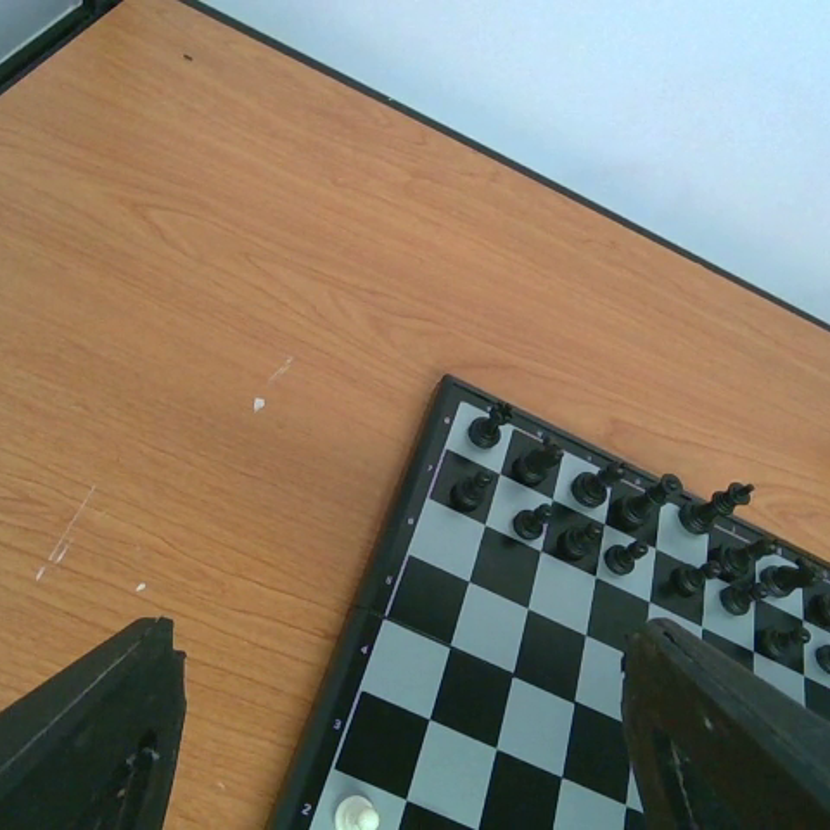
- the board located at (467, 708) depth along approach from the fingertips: 13.9 centimeters
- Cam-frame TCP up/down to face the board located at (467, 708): Down
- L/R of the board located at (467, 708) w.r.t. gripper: Right
